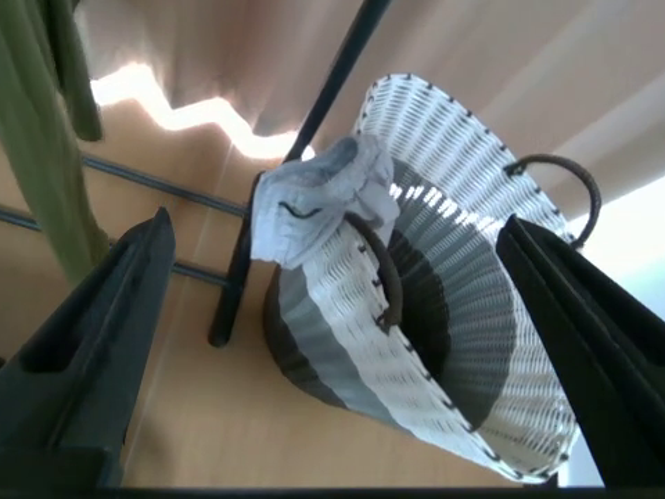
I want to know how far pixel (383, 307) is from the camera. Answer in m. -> Pixel (383, 307) sits about 0.474 m away.
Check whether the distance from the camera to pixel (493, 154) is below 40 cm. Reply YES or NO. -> NO
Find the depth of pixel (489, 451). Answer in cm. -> 47.4 cm.
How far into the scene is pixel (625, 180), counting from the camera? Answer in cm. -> 98.2 cm, roughly.
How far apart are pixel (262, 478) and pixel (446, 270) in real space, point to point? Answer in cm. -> Estimated: 49.7 cm.
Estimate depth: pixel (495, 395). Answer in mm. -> It's about 669 mm away.
